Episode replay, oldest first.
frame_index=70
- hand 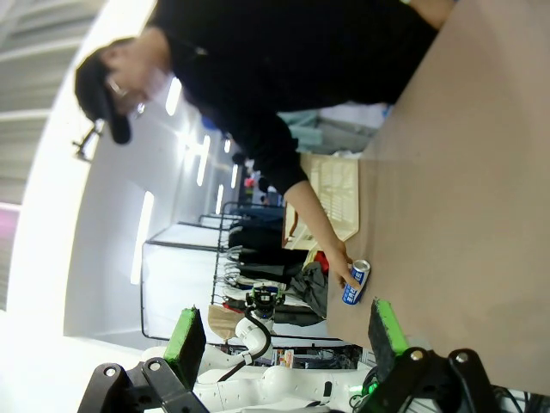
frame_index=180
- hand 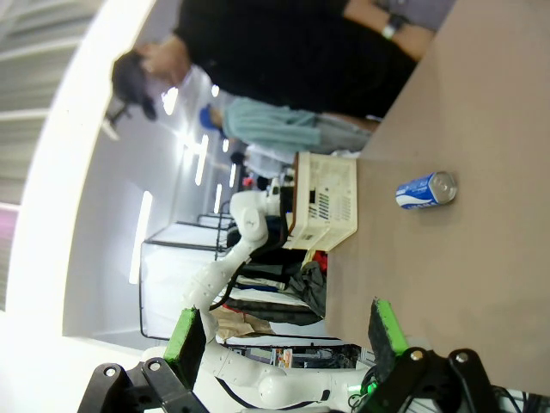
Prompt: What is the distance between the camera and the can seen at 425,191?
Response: 47.3 centimetres

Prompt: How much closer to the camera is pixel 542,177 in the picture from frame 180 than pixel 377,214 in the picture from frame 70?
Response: 54.9 centimetres

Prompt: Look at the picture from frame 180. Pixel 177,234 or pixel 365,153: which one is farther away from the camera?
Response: pixel 177,234

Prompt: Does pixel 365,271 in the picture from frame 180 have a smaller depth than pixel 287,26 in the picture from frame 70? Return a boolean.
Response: false

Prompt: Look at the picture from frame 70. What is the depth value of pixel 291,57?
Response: 65.2 centimetres

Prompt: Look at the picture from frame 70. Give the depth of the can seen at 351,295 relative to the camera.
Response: 85.1 centimetres

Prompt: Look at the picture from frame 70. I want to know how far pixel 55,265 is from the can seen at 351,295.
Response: 192.5 centimetres

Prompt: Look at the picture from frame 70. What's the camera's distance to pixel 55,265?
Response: 176.5 centimetres

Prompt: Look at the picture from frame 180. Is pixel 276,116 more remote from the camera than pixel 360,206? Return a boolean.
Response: true

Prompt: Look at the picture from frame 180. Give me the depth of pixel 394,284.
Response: 65.7 centimetres

